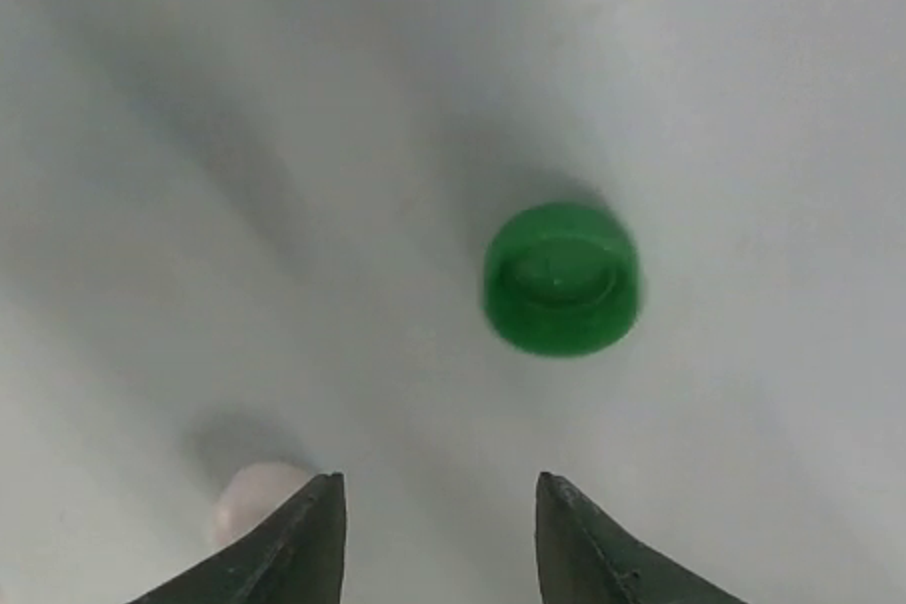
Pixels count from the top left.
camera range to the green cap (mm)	156
